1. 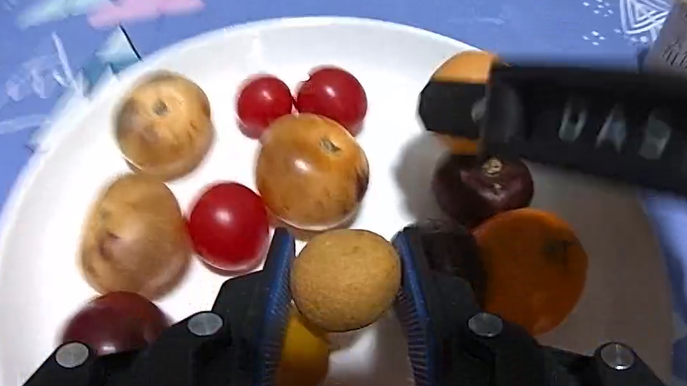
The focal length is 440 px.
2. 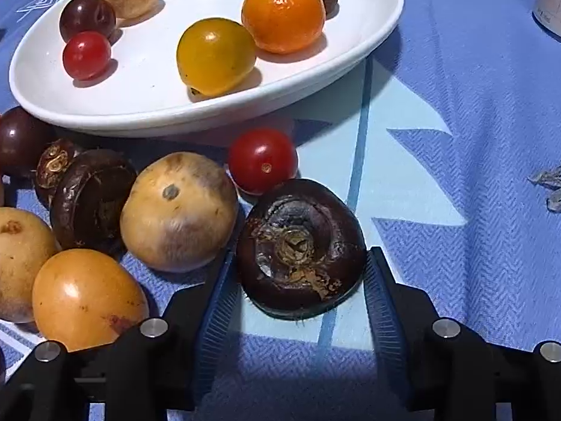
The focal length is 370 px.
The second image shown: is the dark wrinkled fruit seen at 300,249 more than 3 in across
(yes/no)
No
